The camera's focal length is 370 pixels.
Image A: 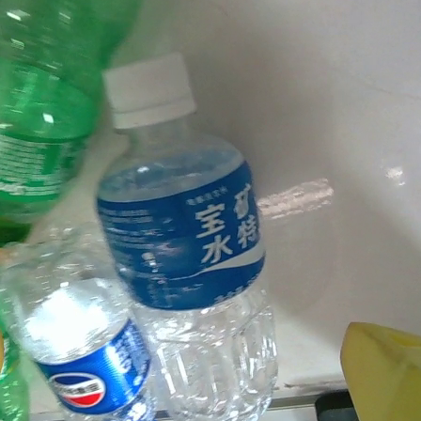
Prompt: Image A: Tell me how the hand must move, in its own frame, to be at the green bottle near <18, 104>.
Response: 5.1 centimetres to the left, then 4.8 centimetres up, then 5.3 centimetres forward.

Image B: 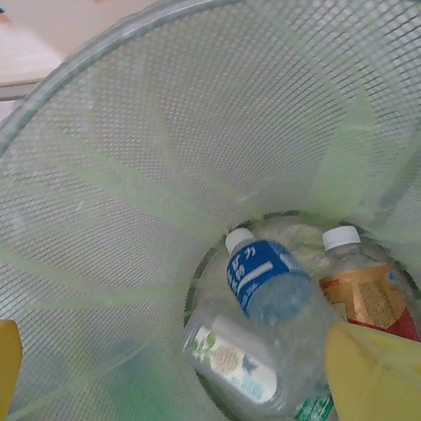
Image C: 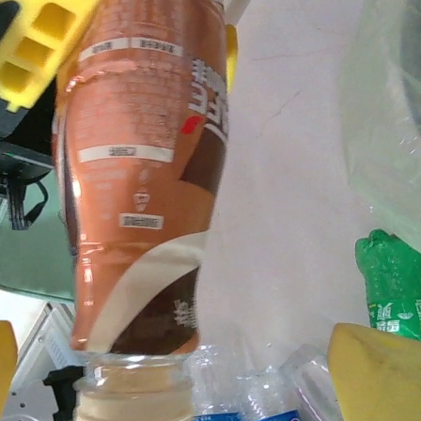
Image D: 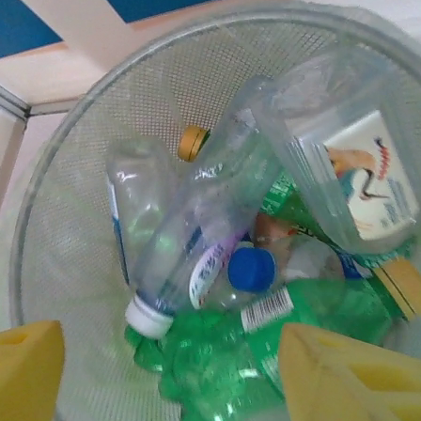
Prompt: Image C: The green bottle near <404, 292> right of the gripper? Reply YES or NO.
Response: YES.

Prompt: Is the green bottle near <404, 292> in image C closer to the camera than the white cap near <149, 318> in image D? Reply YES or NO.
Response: NO.

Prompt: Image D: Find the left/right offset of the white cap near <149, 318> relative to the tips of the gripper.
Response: 1.5 centimetres to the left.

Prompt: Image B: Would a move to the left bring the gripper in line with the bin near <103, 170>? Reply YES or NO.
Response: YES.

